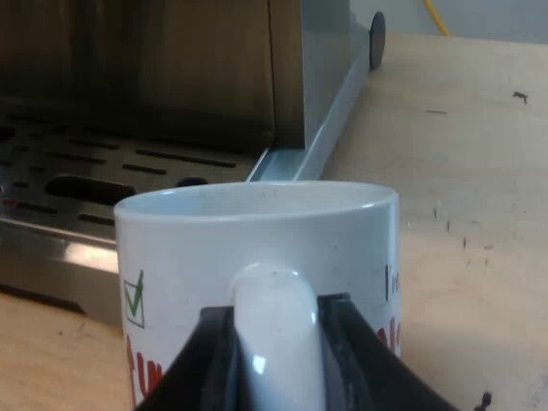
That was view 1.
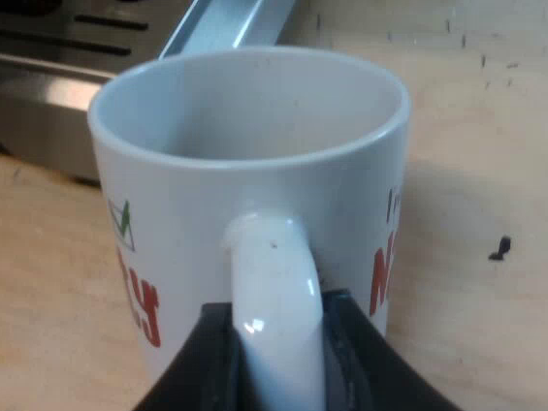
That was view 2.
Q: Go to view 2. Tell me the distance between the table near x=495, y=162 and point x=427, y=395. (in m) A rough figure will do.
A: 0.21 m
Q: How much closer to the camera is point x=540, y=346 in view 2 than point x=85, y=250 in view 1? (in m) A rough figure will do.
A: 0.09 m
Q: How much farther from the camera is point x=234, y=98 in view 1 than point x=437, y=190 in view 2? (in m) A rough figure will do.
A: 0.11 m
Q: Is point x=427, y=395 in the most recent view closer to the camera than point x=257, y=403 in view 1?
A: yes
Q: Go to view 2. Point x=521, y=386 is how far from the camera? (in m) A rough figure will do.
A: 0.21 m
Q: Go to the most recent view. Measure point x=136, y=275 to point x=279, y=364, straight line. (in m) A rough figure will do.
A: 0.07 m
